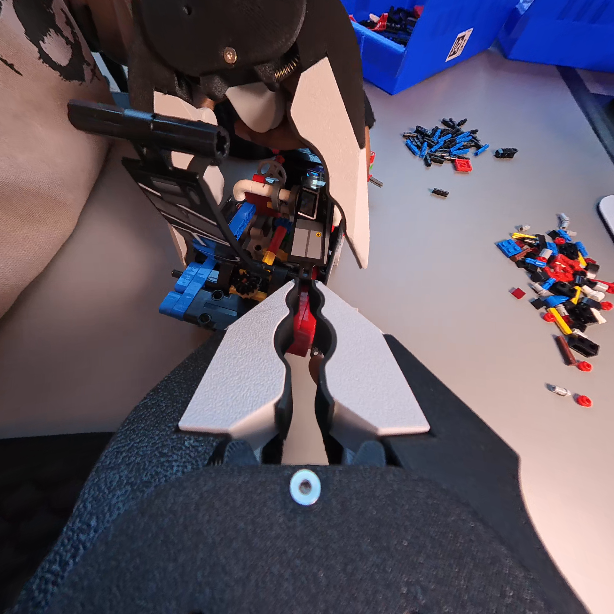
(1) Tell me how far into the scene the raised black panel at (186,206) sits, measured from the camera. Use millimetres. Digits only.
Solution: 108
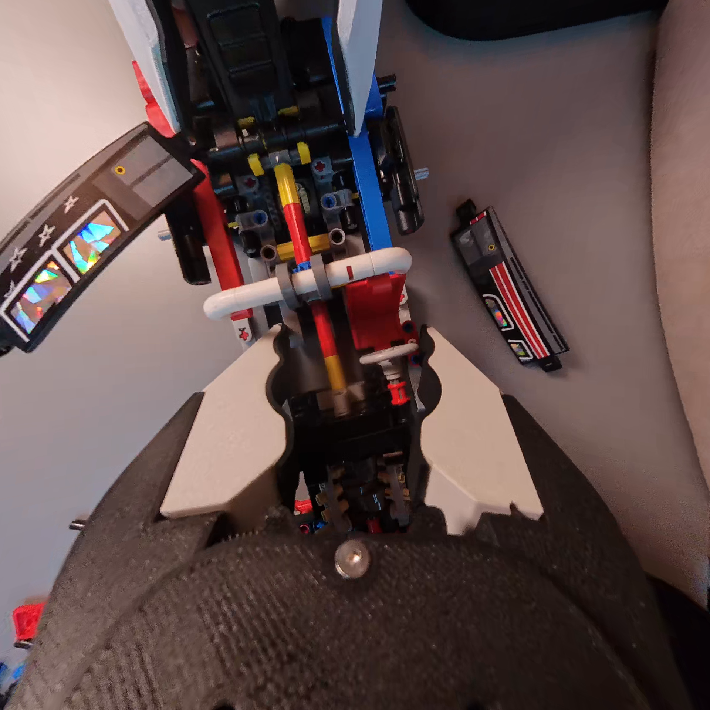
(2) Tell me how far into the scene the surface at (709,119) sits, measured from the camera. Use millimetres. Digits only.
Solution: 137
